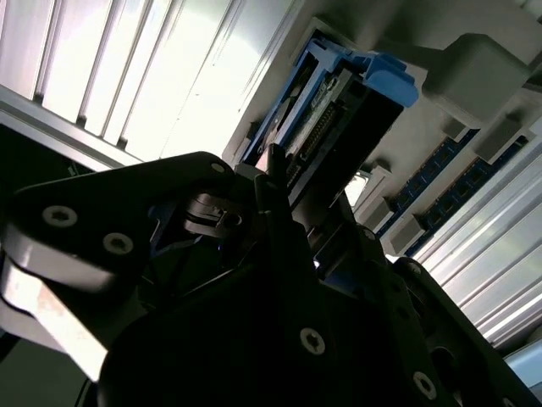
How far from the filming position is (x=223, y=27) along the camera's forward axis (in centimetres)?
25.9

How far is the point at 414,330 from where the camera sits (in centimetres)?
8.3

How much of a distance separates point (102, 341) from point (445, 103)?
0.465ft

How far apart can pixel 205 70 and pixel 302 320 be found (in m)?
0.252

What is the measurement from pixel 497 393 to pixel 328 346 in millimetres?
52

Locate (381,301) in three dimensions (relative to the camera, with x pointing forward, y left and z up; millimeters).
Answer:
(89, -30, -27)

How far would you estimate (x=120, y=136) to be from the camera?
308mm

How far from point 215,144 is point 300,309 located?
0.829ft

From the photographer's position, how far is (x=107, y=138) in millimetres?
309

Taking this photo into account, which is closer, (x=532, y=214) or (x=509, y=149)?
(x=509, y=149)

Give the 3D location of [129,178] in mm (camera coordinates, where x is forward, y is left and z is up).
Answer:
(88, 37, 6)

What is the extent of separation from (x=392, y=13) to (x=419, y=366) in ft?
0.815

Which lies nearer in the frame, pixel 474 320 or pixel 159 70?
pixel 159 70

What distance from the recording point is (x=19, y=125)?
30.3 cm

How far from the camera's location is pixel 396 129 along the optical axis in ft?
0.913

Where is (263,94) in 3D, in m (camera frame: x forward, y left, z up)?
(0.275, 0.005, 0.088)

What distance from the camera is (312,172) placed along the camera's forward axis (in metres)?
0.127

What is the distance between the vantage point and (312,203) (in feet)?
0.430

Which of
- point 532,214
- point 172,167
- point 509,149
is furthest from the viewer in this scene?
point 532,214

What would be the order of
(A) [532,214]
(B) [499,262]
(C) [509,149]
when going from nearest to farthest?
(C) [509,149], (A) [532,214], (B) [499,262]

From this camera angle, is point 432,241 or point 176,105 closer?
point 176,105

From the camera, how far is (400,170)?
0.969 feet
